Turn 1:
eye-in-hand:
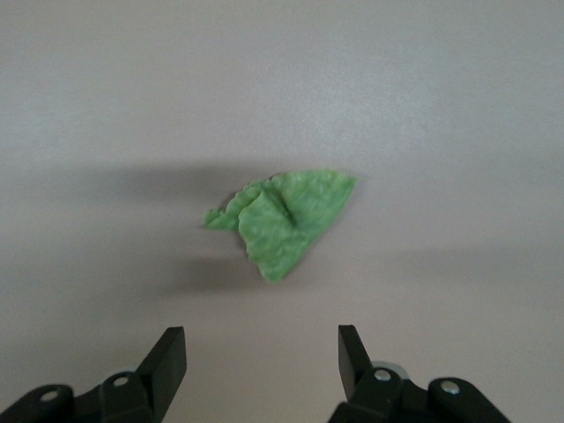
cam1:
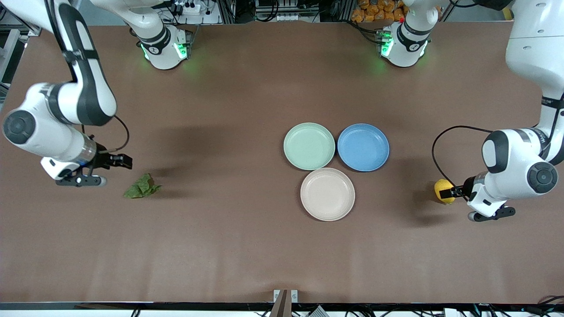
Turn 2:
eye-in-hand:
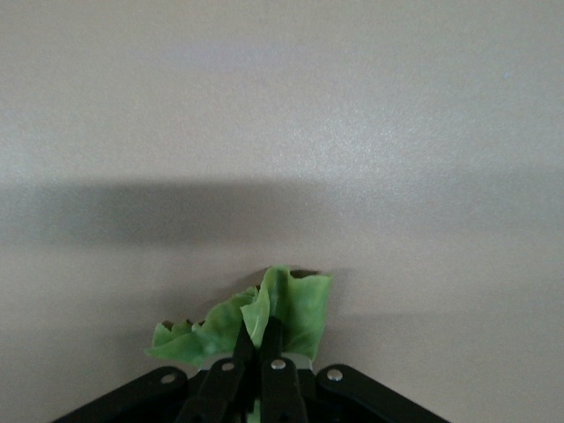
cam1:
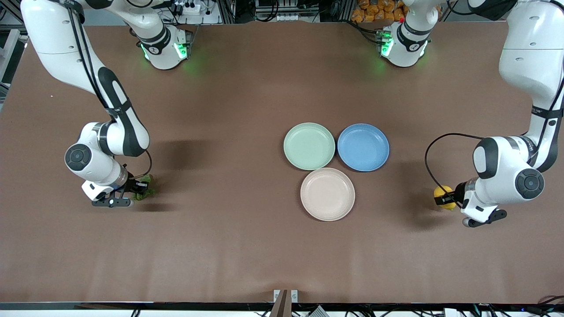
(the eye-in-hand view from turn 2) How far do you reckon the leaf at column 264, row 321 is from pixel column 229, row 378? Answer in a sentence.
Going straight from the leaf at column 264, row 321 to pixel column 229, row 378 covers 3.5 centimeters.
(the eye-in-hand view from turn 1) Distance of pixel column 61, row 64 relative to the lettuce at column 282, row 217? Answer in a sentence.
From the lettuce at column 282, row 217 to pixel column 61, row 64 it is 22.6 centimeters.
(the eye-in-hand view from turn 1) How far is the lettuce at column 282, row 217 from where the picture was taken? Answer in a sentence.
The lettuce at column 282, row 217 appears at a camera distance of 29.3 centimeters.
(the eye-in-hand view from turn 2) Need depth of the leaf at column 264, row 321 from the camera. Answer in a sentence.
The camera sees the leaf at column 264, row 321 at a depth of 14.3 centimeters.
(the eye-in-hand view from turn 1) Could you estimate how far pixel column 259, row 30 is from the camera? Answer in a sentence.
Seen from the camera, pixel column 259, row 30 lies at a depth of 27.6 centimeters.
